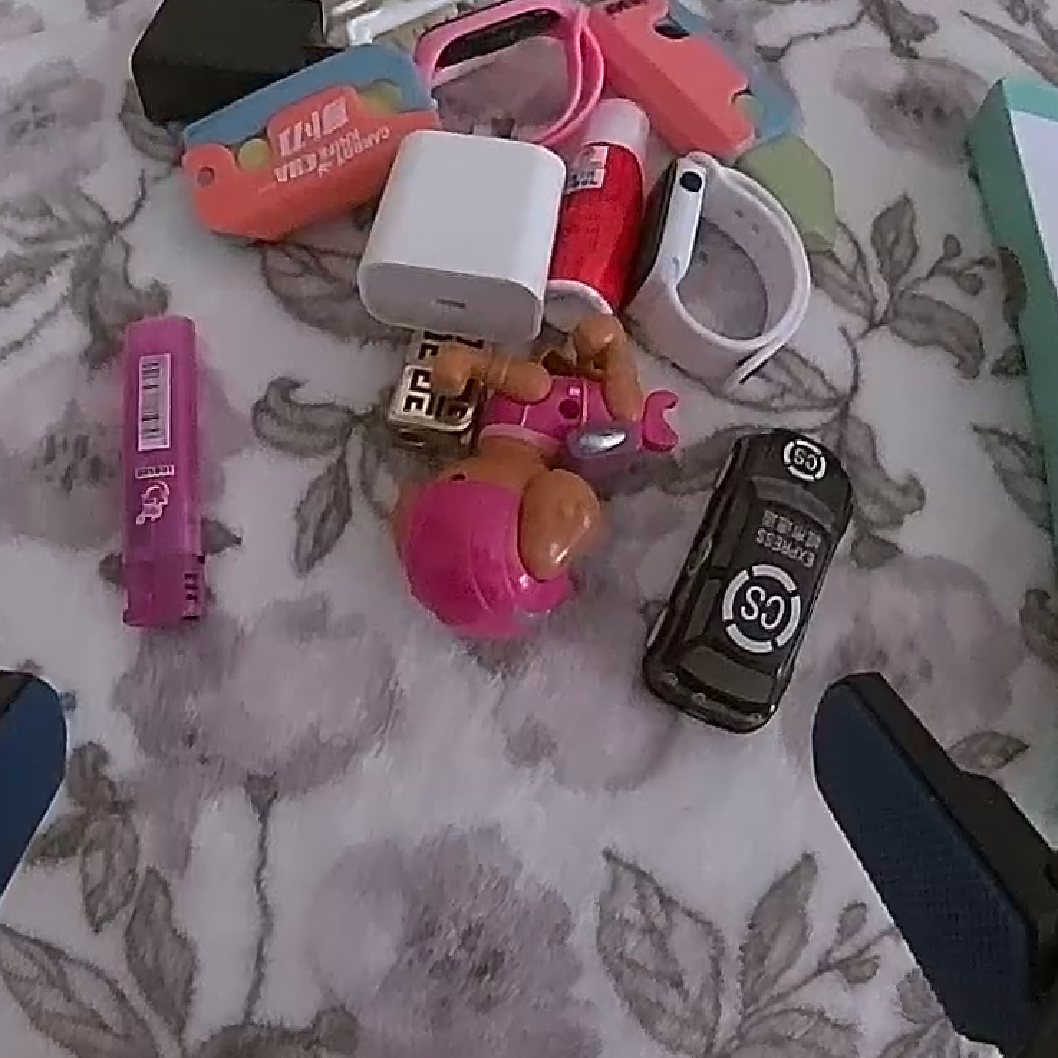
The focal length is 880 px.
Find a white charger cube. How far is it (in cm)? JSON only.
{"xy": [467, 220], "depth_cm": 19.6}
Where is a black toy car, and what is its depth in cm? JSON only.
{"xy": [722, 648], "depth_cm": 17.2}
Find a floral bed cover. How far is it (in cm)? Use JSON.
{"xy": [395, 966], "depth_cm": 17.0}
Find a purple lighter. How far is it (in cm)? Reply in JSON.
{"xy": [164, 557], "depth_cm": 19.9}
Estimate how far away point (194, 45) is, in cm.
24.4
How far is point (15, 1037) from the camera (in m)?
0.159
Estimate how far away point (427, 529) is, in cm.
17.9
